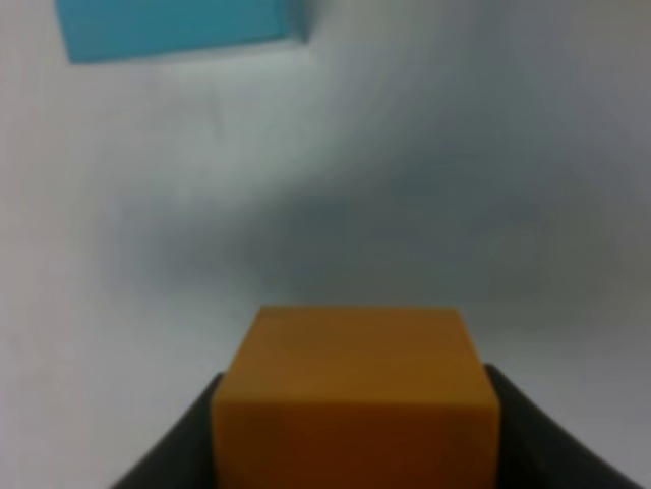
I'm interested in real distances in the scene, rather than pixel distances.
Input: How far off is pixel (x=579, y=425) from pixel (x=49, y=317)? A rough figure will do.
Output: About 13cm, straight-line.
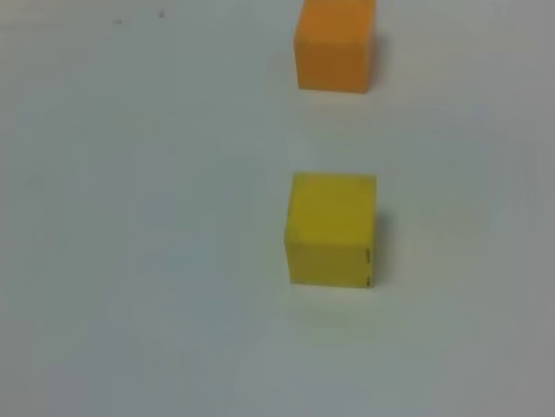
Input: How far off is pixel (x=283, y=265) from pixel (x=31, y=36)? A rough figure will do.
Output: About 24cm, straight-line.
